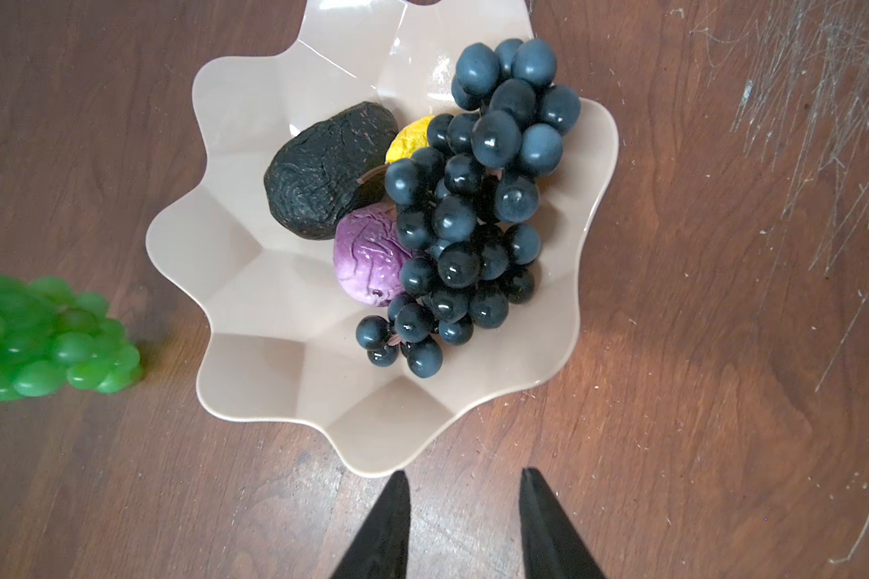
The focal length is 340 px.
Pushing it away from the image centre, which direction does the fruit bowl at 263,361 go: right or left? left
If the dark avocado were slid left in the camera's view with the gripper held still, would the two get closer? no
